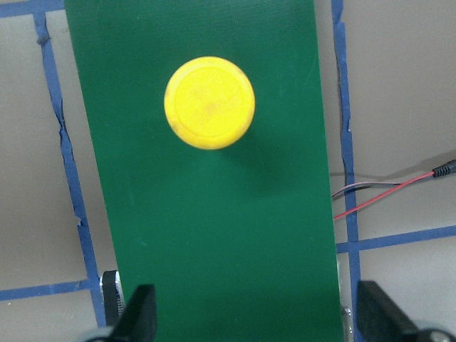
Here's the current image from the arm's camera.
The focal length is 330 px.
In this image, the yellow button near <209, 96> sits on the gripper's left.
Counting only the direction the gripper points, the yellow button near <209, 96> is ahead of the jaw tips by 6 mm.
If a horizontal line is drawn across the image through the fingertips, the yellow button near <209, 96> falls above it.
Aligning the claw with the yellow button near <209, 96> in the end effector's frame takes 21 mm left and 94 mm up.
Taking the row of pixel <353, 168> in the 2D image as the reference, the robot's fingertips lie below it.
